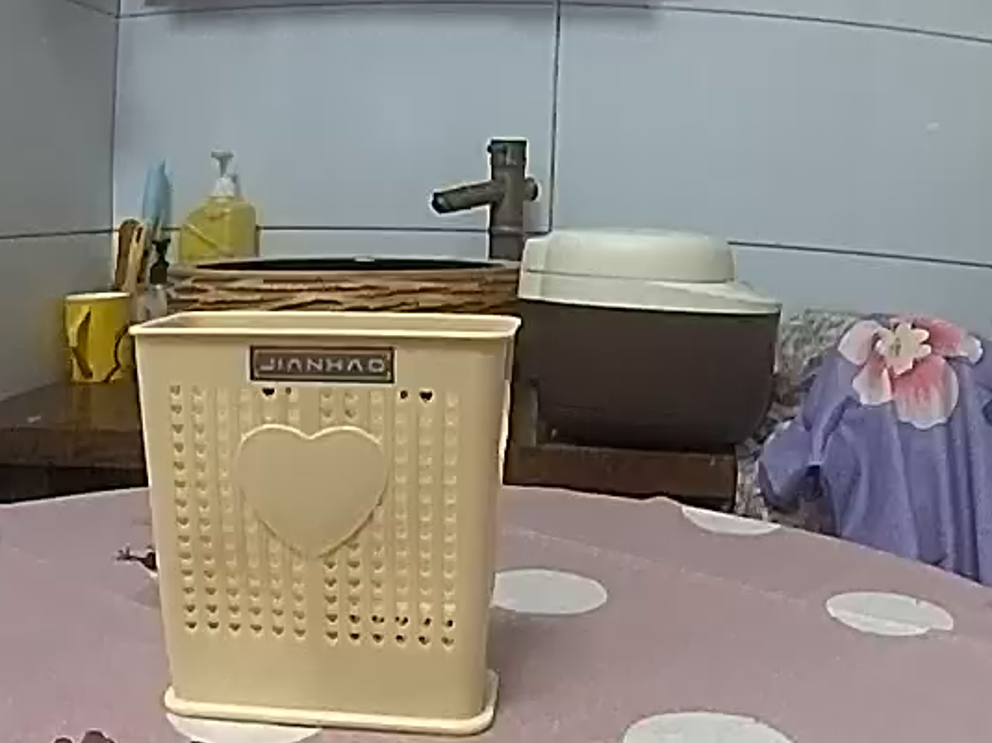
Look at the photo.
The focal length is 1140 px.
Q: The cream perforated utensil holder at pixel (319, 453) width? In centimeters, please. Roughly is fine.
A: roughly 13 centimeters
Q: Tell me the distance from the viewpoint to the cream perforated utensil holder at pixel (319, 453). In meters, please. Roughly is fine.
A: roughly 0.41 meters
